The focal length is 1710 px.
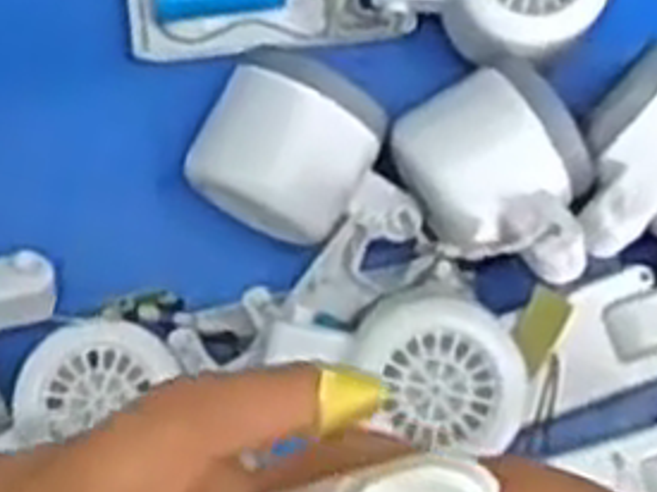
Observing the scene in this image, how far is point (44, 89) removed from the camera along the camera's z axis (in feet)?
2.081

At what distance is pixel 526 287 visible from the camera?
603 mm

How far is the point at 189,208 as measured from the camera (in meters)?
0.630

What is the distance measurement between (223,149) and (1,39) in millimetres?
102

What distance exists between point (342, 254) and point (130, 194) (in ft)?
0.297

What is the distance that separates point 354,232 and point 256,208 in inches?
1.40

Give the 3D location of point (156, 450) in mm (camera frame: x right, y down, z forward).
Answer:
(-32, 38, 317)

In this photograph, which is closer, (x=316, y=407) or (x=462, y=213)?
(x=316, y=407)

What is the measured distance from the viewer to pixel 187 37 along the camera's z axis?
0.635 m

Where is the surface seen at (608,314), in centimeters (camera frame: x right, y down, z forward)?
(9.9, 2.4, 60.7)

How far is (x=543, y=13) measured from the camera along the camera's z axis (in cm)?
59.9

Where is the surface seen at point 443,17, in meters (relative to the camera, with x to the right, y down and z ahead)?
(0.042, -0.084, 0.630)

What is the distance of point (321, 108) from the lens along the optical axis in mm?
596

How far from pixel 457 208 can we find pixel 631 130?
6.7 centimetres

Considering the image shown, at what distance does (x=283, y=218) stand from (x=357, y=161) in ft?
0.109

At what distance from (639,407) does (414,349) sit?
4.26 inches

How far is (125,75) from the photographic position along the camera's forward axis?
635 millimetres

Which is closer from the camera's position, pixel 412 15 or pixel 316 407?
pixel 316 407

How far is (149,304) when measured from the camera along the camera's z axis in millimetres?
602

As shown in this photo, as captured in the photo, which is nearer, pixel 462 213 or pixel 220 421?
pixel 220 421

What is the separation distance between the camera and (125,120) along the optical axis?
0.634m
